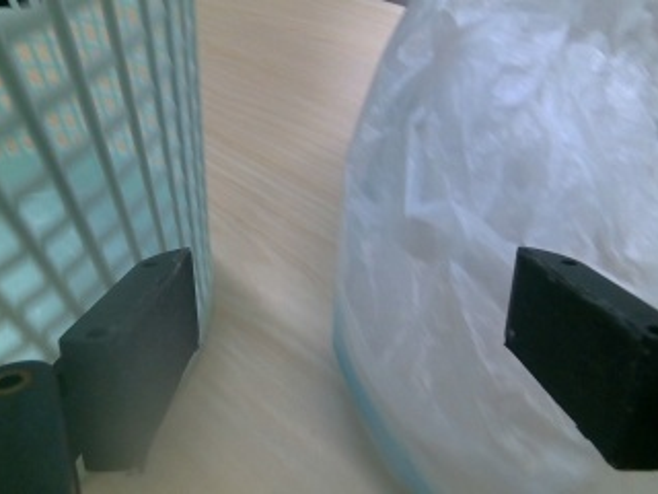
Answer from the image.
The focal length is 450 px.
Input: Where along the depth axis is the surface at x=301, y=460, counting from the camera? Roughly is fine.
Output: 7 in
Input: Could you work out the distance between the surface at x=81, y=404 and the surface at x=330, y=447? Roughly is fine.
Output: 6 in
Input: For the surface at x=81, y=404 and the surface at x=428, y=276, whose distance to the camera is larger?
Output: The surface at x=428, y=276
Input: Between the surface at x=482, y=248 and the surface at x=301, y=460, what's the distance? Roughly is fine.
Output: 6 in
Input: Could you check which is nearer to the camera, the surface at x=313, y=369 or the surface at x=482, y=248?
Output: The surface at x=313, y=369
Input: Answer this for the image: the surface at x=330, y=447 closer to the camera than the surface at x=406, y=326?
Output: Yes
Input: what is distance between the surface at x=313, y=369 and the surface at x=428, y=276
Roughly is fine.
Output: 3 in
